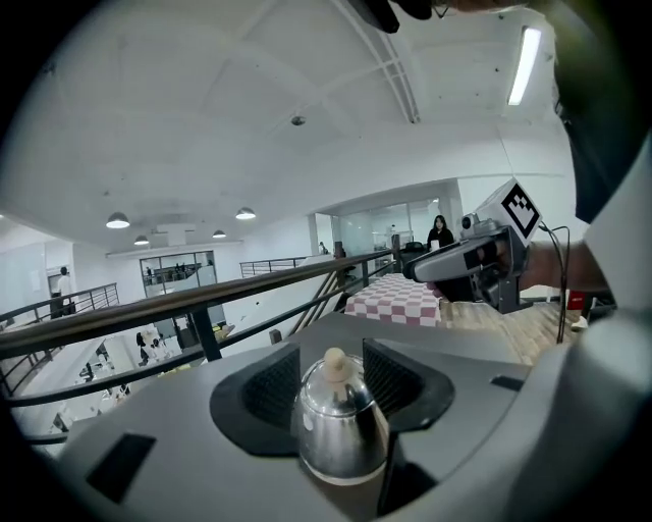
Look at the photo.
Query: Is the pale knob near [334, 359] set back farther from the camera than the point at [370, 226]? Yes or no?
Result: No
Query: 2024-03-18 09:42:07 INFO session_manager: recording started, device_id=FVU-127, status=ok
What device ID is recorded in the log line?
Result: The recorded device ID is FVU-127.
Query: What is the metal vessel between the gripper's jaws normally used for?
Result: Heating or pouring liquids
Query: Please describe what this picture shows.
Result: A wide-angle view from a gripper shows a shiny metal kettle between two black jaws, with a railing, a table with a checkered covering, another hand-held device and a person in a bright white interior behind it.
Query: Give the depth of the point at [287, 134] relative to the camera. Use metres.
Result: Its depth is about 2.52 m.
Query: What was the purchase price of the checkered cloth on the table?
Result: The photo cannot show its price.
